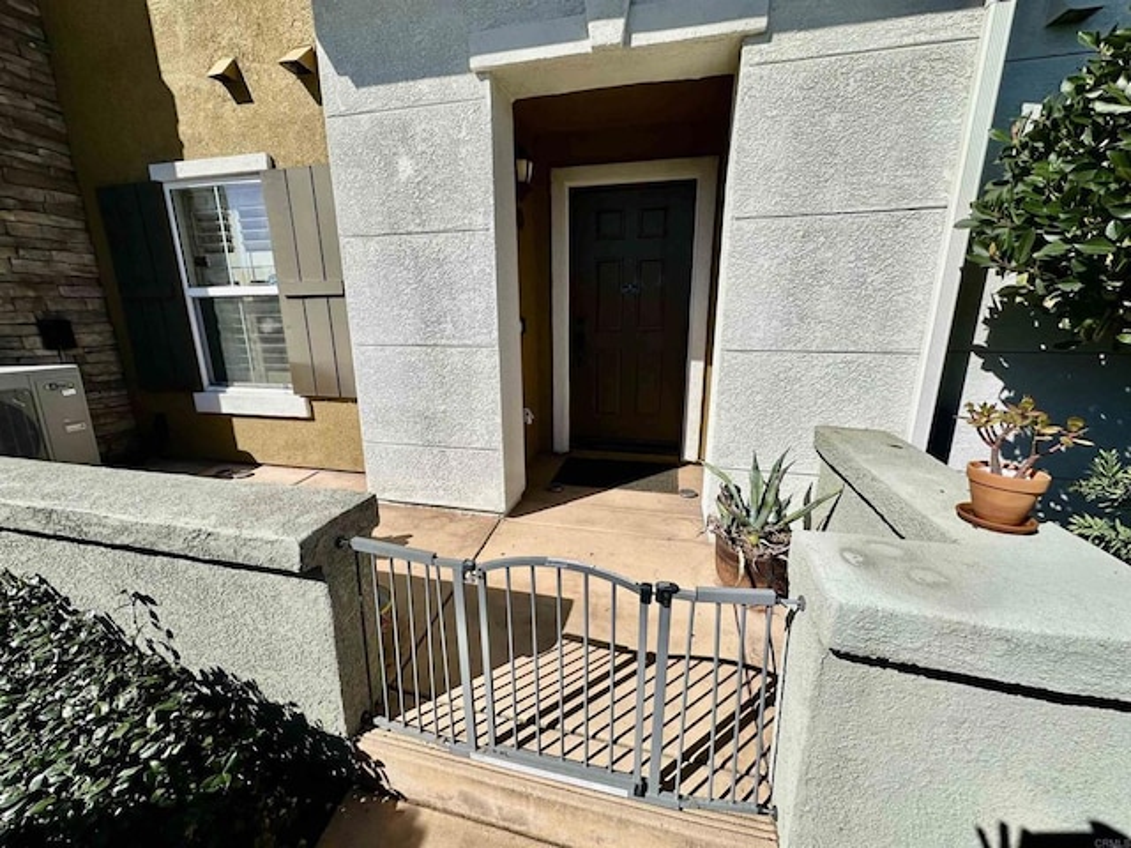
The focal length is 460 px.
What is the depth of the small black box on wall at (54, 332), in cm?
348.0
